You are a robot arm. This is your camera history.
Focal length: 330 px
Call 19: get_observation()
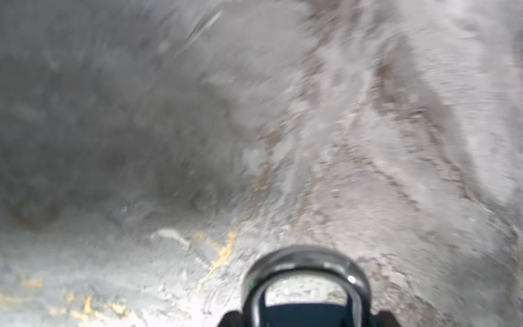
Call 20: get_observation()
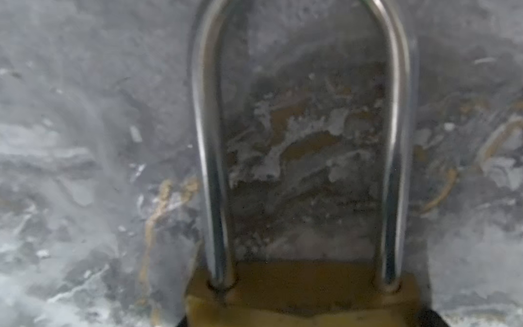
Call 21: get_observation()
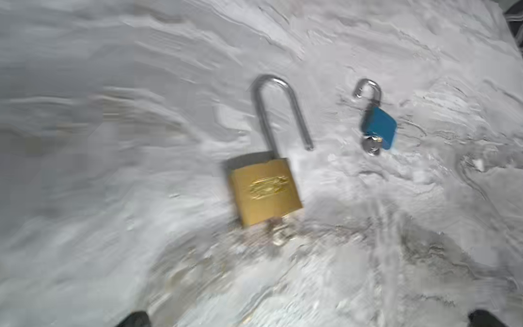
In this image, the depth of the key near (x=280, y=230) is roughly 28.7 centimeters.
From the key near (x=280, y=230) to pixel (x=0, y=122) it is 20.6 centimeters.
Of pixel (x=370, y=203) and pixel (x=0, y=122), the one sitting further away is pixel (x=370, y=203).
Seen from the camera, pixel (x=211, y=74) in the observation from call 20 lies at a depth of 7.1 centimeters.
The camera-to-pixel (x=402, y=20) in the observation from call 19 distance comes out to 19.2 centimeters.
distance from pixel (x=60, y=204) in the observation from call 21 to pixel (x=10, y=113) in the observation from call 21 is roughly 6.6 centimeters
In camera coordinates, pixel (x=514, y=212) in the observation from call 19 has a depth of 24.2 centimeters.
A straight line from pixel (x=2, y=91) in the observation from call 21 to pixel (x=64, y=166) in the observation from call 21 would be 6.1 centimeters long.
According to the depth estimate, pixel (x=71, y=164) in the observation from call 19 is 14.2 centimeters from the camera.
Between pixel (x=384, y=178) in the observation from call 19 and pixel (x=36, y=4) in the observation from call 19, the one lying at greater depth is pixel (x=384, y=178) in the observation from call 19.
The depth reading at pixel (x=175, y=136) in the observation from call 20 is 8.1 centimeters.
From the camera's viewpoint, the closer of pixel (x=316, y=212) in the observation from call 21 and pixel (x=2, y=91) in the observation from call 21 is pixel (x=2, y=91) in the observation from call 21.
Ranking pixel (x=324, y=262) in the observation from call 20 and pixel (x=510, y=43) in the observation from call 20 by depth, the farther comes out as pixel (x=324, y=262) in the observation from call 20.
